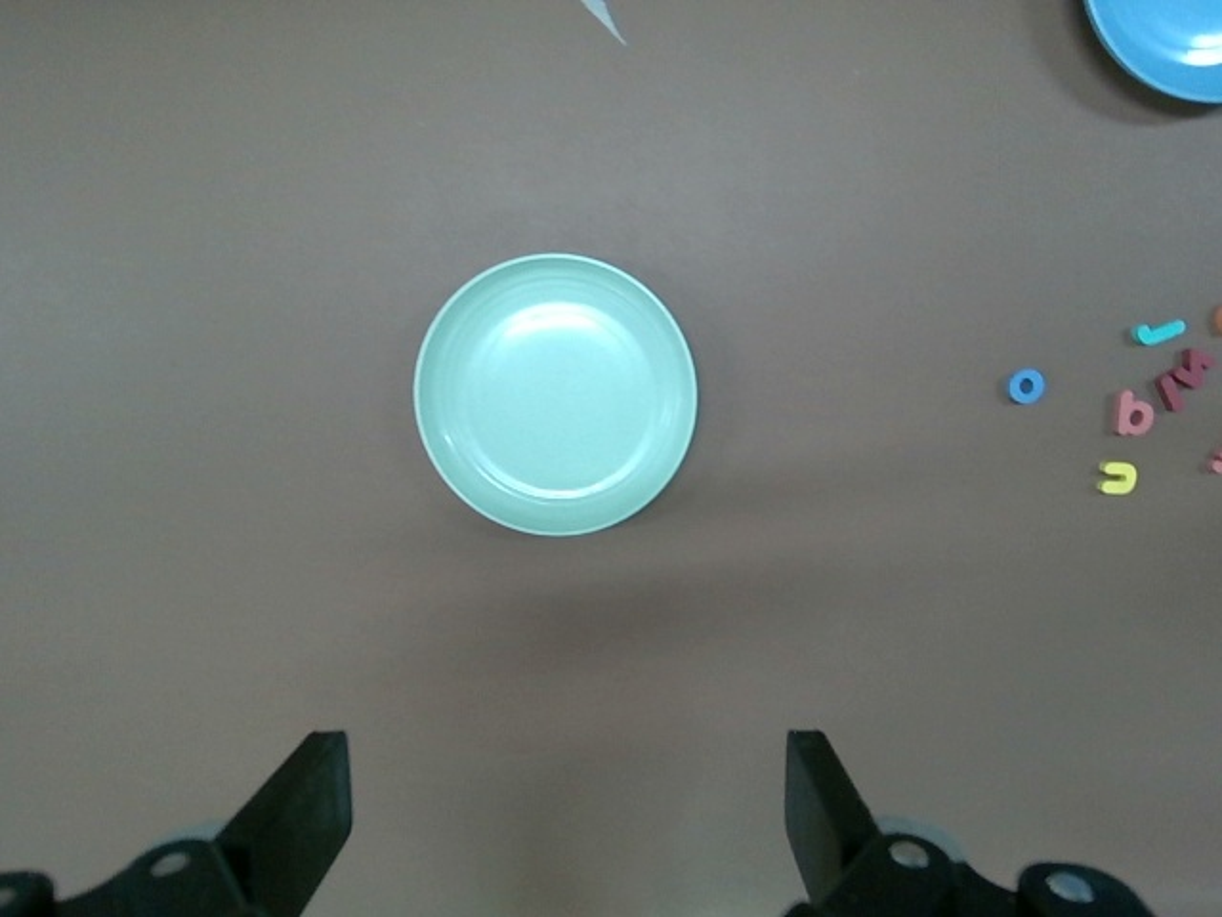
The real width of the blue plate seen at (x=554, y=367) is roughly 20 centimetres.
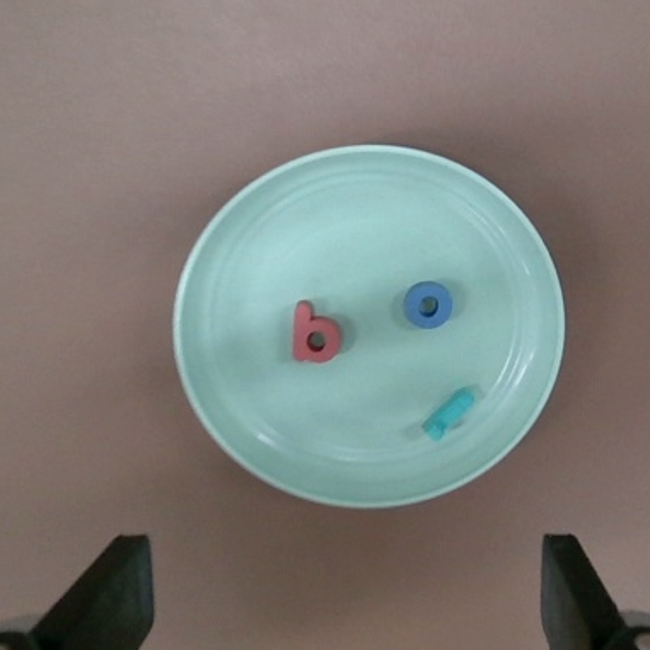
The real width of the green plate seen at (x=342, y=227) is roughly 20 centimetres.
